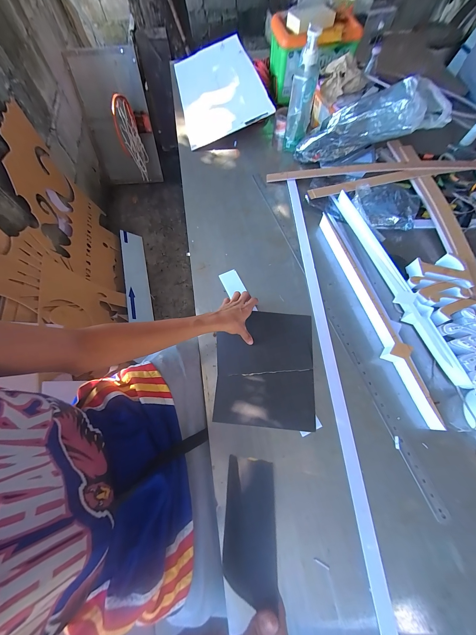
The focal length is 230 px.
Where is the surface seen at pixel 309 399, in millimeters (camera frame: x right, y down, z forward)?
(165, 192, 528)

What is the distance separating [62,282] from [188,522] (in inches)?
43.17

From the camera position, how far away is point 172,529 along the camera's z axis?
0.396m

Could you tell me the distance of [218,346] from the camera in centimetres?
57.2

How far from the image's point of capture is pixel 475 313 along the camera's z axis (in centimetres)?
56.7

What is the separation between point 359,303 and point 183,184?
72.5 cm

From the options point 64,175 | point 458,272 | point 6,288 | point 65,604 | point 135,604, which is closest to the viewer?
point 65,604

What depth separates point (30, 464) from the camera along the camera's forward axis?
0.238m

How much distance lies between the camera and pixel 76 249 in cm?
125.4

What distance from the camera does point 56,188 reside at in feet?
4.165

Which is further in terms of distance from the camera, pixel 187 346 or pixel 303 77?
pixel 303 77

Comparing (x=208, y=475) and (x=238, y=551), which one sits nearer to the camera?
(x=238, y=551)

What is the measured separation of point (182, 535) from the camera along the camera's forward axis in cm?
40.2

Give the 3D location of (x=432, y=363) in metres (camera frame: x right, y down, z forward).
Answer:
(0.468, 0.112, 0.557)

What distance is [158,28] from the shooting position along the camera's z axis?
165.6 centimetres

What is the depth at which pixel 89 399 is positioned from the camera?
1.448ft

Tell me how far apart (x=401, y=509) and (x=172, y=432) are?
1.632ft

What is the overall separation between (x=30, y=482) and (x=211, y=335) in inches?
16.34

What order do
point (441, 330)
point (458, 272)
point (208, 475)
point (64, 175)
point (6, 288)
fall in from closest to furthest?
point (208, 475) < point (441, 330) < point (458, 272) < point (6, 288) < point (64, 175)

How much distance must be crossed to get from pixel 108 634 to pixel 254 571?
0.254 metres

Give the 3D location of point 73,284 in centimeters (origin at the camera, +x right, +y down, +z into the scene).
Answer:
(-80.4, -16.0, 110.7)

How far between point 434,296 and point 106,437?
0.785 metres

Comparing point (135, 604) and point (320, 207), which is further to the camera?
point (320, 207)
